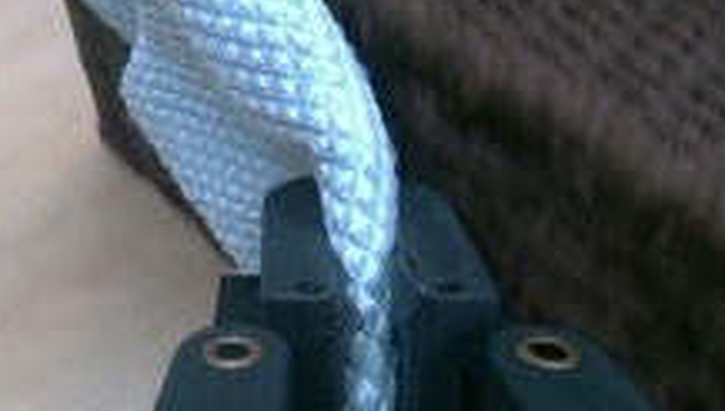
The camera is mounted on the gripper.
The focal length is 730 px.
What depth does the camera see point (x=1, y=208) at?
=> 21 cm
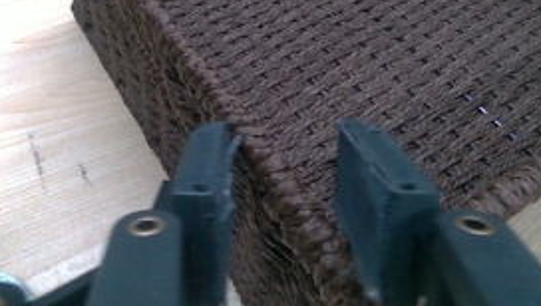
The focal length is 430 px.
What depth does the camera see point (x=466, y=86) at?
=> 28 cm
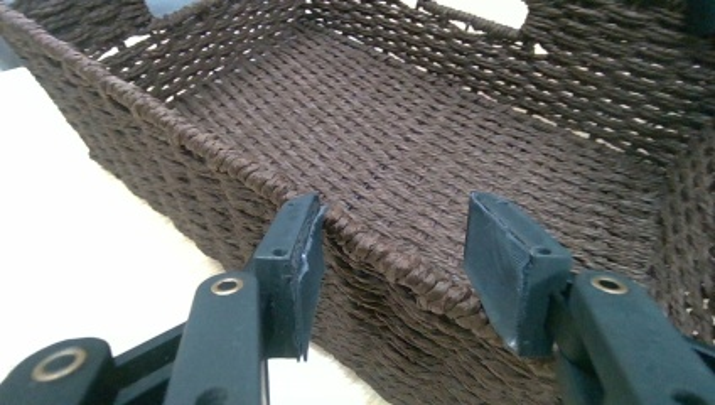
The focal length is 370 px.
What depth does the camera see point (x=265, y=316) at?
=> 7 cm
